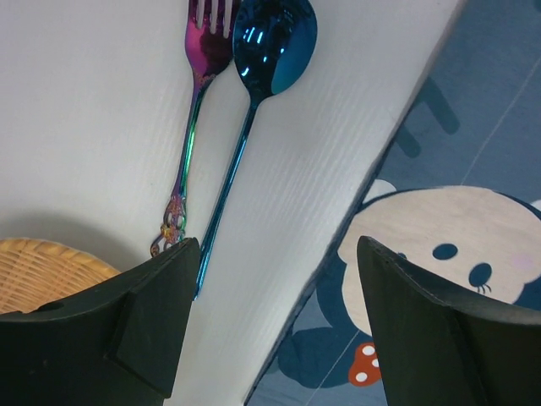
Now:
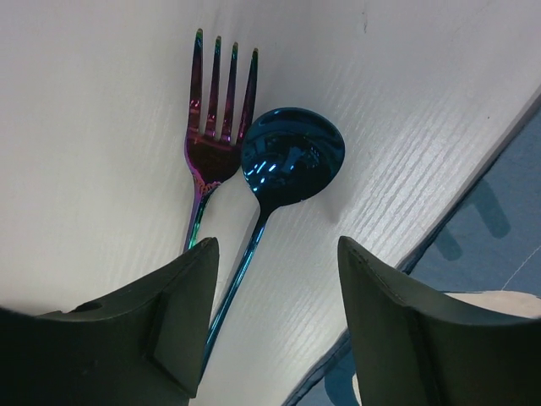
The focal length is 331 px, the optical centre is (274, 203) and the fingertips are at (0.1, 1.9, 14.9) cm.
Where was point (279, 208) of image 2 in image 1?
[265, 99]
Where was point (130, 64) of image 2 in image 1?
out of view
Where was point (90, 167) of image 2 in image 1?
[103, 68]
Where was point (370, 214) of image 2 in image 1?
[342, 107]
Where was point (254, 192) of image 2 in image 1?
[244, 81]
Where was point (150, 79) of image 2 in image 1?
out of view
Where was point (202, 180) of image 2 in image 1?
[200, 74]
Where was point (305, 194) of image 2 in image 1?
[286, 82]
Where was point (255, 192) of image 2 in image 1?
[245, 79]
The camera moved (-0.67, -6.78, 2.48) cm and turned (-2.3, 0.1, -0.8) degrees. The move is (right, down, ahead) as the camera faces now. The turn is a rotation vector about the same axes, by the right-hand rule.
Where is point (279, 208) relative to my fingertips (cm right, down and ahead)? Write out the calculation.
Same point in image 1: (265, 99)
Lens distortion: small
Without the rotation = (265, 99) rotated by (2.3, -0.1, 0.8) degrees = (266, 84)
Disparity in y = 84 - 208 = -124 px
Pixels from centre = 84 - 203 = -119 px
Depth = (focal length * move down - pixels from centre * move ahead) / disparity = (331 * (-6.78) - (-119) * 2.48) / (-124) = (-2244.18 - (-295.12)) / (-124) = -1949.06 / (-124) = 15.7 cm
Right of the camera = (x - centre x) * depth / focal length = (279 - 274) * 15.7 / 331 = 0.2 cm
Down from the camera = (y - centre y) * depth / focal length = (208 - 203) * 15.7 / 331 = 0.2 cm
Offset = (right, down, depth) - fingertips = (0.2, 0.2, 15.7) - (0.1, 1.9, 14.9) = (0.1, -1.7, 0.8) cm
Between the fingers? no
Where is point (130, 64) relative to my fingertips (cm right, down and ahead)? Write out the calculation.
Same point in image 1: out of view, so can't triangulate
Depth: about 13.0 cm
Right of the camera = (x - centre x) * depth / focal length = (130 - 274) * 13.0 / 331 = -5.7 cm
Down from the camera = (y - centre y) * depth / focal length = (64 - 203) * 13.0 / 331 = -5.5 cm
Offset = (right, down, depth) - fingertips = (-5.7, -5.5, 13.0) - (0.1, 1.9, 14.9) = (-5.8, -7.4, -1.9) cm
Between the fingers? no
